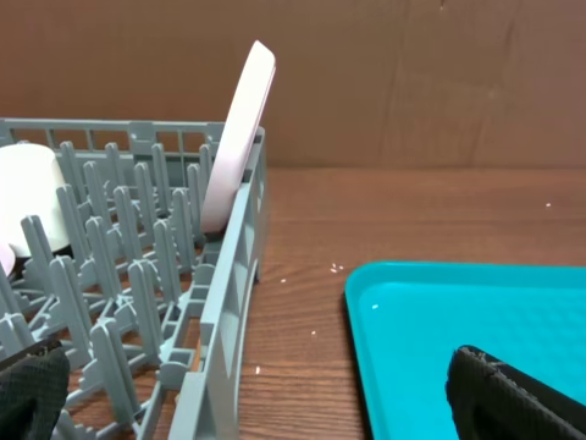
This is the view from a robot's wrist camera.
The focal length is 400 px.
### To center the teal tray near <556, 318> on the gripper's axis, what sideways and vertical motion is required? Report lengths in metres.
Move the gripper 0.253 metres to the right and 0.150 metres down.

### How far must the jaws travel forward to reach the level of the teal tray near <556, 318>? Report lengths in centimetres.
Close to 19.5 centimetres.

